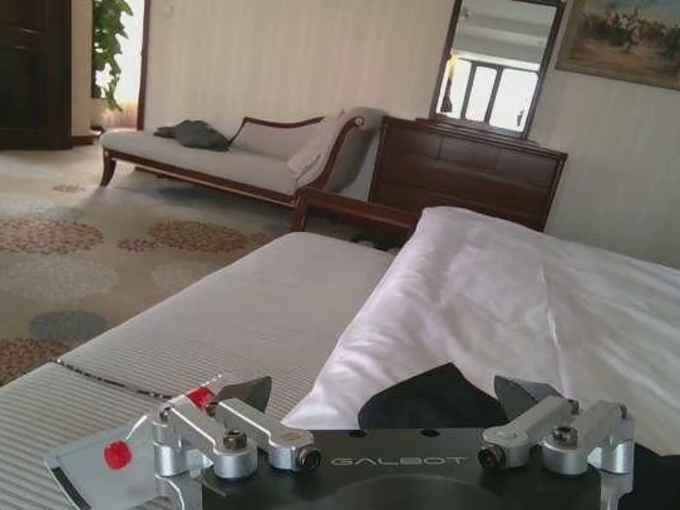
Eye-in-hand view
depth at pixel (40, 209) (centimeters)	284.7
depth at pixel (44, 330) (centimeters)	169.3
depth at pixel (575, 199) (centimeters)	340.8
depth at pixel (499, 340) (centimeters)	76.9
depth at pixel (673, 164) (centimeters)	318.6
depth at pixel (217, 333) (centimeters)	98.7
